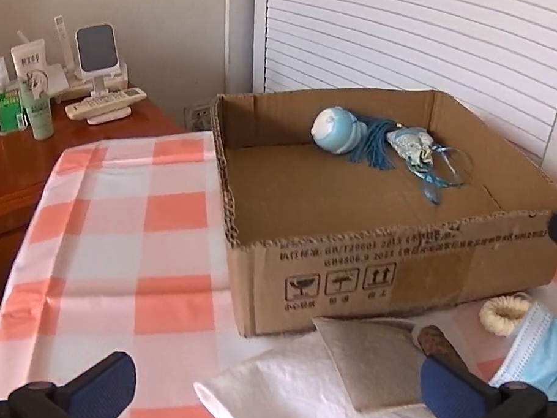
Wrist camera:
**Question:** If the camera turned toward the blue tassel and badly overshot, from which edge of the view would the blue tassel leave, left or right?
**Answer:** left

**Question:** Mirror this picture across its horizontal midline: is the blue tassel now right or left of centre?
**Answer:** right

